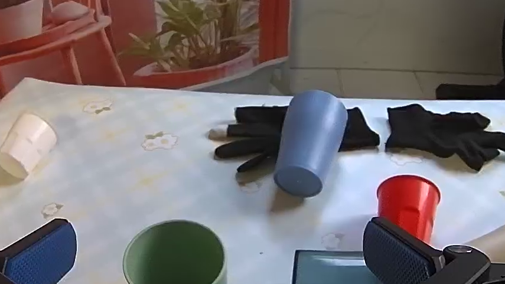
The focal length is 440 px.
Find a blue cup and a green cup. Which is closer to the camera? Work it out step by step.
Blue cup: at (314, 124), depth ≈ 46.0 cm
Green cup: at (173, 266), depth ≈ 31.8 cm
Depths: 31.8 < 46.0
Closer to the camera: green cup
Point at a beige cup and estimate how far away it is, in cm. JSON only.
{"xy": [32, 138], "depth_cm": 49.7}
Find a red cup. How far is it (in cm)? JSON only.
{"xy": [409, 199], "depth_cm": 36.8}
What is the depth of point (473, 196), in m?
0.428
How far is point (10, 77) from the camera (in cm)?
94.6
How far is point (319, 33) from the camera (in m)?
1.490
